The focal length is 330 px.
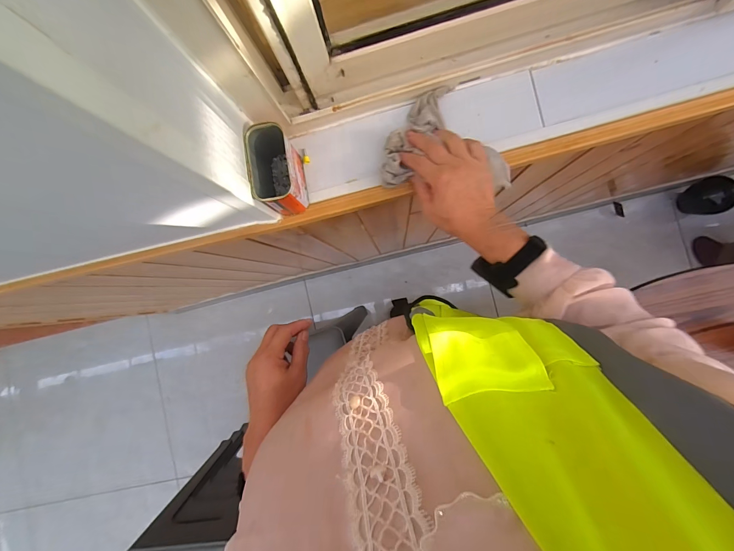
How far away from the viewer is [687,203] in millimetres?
1307

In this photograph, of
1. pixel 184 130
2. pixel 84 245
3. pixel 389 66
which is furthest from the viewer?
pixel 84 245

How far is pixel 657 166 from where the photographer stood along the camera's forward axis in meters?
1.26

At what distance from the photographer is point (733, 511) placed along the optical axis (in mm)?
132

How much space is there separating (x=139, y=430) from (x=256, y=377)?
1709mm

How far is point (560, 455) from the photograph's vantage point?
169 millimetres

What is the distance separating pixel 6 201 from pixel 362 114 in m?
1.06

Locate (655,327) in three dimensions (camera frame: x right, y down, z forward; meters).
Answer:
(0.272, 0.049, 0.308)

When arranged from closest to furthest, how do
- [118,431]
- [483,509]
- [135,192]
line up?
[483,509] < [135,192] < [118,431]

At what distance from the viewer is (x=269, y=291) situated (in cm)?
147.0

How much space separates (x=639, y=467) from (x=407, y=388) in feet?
0.46

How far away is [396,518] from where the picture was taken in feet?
0.57

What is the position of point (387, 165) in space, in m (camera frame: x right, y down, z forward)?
(0.028, -0.152, 0.450)

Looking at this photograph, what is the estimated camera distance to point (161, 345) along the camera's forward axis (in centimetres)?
150.6

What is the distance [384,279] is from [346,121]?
1.00 meters

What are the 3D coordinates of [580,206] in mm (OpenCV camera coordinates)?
(879, -285, 1343)

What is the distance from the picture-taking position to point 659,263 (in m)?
1.38

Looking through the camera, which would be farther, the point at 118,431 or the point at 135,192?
the point at 118,431

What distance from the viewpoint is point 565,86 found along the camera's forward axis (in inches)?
29.20

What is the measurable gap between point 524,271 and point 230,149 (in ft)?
1.20

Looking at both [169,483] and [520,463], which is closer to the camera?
[520,463]

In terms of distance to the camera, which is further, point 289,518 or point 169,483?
point 169,483

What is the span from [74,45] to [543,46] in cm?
50.8
